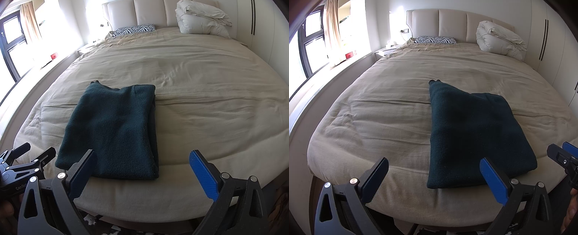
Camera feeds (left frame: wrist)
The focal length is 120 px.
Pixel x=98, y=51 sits 88.9 cm from the camera.
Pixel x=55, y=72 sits 124.6 cm from the camera.
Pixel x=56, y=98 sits 49.4 cm from the camera.
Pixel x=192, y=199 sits 17.9 cm from the camera.
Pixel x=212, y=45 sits 72.3 cm from the camera.
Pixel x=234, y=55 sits 58.1 cm from the camera.
